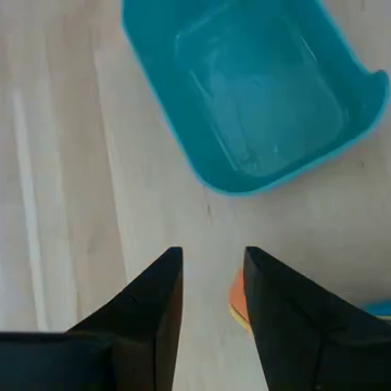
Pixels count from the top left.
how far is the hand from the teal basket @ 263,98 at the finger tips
approx. 16.3 centimeters
